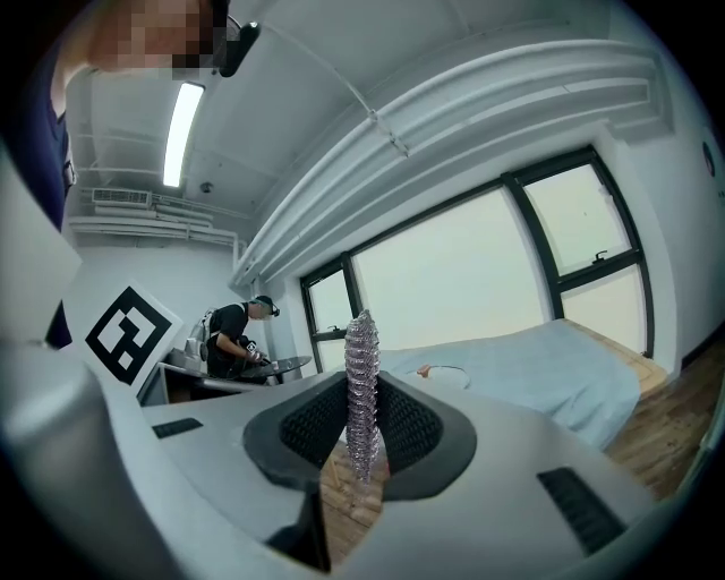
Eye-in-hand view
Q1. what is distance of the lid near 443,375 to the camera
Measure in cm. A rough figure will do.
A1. 58 centimetres.

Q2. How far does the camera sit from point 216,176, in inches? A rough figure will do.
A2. 69 inches.

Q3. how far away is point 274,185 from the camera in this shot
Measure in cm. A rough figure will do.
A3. 231 centimetres.

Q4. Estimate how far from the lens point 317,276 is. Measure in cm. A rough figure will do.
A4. 228 centimetres.

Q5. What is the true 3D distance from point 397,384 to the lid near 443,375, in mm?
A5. 660 millimetres.

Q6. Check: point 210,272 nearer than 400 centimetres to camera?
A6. Yep.

